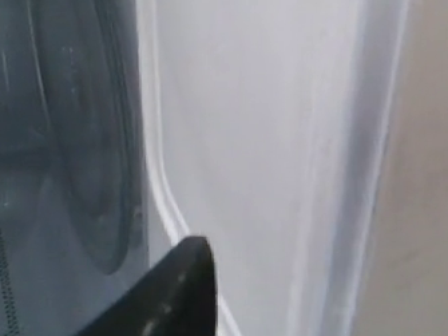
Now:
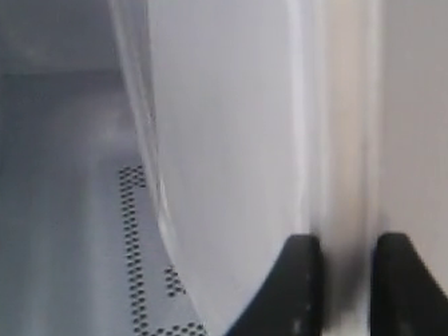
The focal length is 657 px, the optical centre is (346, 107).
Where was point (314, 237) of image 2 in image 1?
moved
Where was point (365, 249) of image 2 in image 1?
moved
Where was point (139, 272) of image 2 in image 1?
out of view
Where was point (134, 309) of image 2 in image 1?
out of view
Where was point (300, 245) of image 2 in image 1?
on the gripper
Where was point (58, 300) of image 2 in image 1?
out of view
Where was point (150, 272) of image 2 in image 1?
out of view
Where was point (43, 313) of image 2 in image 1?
out of view
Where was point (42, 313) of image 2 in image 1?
out of view
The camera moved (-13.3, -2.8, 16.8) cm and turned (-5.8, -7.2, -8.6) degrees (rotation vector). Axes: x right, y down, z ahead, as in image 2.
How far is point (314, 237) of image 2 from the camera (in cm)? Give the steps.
Same point in image 1: it moved, so can't triangulate
Depth ≈ 11.5 cm
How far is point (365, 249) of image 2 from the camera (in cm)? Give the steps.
Same point in image 1: it moved, so can't triangulate
Depth ≈ 11.0 cm
